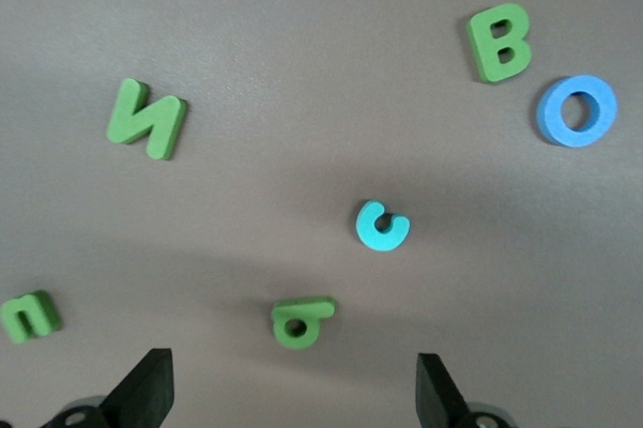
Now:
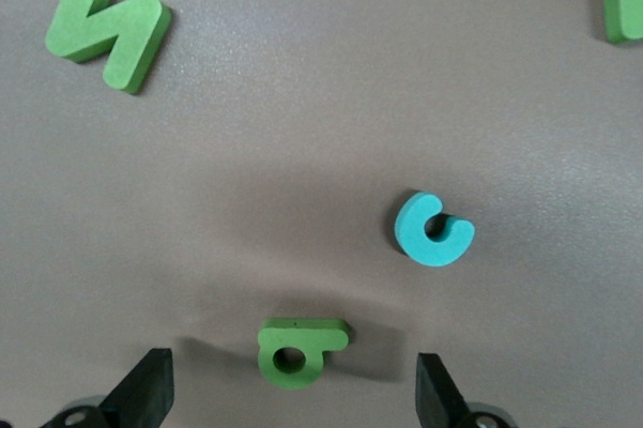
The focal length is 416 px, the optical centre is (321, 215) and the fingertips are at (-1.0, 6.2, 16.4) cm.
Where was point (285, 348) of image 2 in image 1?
[291, 320]
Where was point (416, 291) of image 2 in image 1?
[377, 270]
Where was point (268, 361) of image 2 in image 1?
[280, 330]
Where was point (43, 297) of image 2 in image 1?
[121, 306]
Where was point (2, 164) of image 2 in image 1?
[84, 218]
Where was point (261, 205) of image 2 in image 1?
[262, 223]
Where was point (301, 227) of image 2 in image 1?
[291, 234]
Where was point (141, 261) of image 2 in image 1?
[185, 272]
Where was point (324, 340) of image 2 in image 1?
[318, 311]
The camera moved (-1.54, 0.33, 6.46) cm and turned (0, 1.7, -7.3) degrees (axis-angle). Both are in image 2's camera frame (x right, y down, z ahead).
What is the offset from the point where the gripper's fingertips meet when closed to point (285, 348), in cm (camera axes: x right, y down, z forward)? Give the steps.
In image 1: (291, 320)
Lens distortion: small
Without the rotation = (291, 320) rotated by (0, -1.7, 7.3) degrees = (265, 315)
Shift in y = 315 - 348 = -33 px
Pixels from centre = 315 - 215 = 100 px
Depth = (focal length · move down - pixels from centre · move ahead) / shift = (416 · 0.33 - 100 · 6.46) / (-33) = (137.28 - 646) / (-33) = -508.72 / (-33) = 15.4 cm
Right of the camera = (x - centre x) · depth / focal length = (285 - 321) · 15.4 / 416 = -1.3 cm
Down from the camera = (y - centre y) · depth / focal length = (348 - 215) · 15.4 / 416 = 4.9 cm
From the fingertips = (right, down, depth) - fingertips = (-1.3, 4.9, 15.4) - (-1.0, 6.2, 16.4) = (-0.3, -1.3, -1.0) cm
Between the fingers? maybe
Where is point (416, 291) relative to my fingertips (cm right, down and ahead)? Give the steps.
In image 1: (377, 270)
Lens distortion: small
Without the rotation = (377, 270) rotated by (0, -1.7, 7.3) degrees = (357, 276)
Shift in x = 357 - 416 = -59 px
Pixels from centre = 357 - 321 = 36 px
Depth = (focal length · move right - pixels from centre · move ahead) / shift = (416 · (-1.54) - 36 · 6.46) / (-59) = (-640.64 - 232.56) / (-59) = -873.2 / (-59) = 14.8 cm
Right of the camera = (x - centre x) · depth / focal length = (416 - 321) · 14.8 / 416 = 3.4 cm
Down from the camera = (y - centre y) · depth / focal length = (291 - 215) · 14.8 / 416 = 2.7 cm
From the fingertips = (right, down, depth) - fingertips = (3.4, 2.7, 14.8) - (-1.0, 6.2, 16.4) = (4.4, -3.5, -1.6) cm
Between the fingers? no
